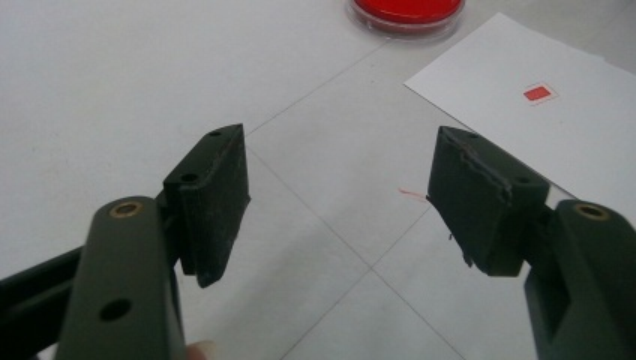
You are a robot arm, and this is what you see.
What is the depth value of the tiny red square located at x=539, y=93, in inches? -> approximately 7.4 inches
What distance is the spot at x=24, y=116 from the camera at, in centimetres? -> approximately 17.6 centimetres
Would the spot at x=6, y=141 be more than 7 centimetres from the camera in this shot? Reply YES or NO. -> YES
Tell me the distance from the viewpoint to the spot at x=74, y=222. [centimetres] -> approximately 14.4 centimetres
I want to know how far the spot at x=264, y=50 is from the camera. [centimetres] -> approximately 20.7 centimetres
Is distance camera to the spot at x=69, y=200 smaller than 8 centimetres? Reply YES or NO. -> NO
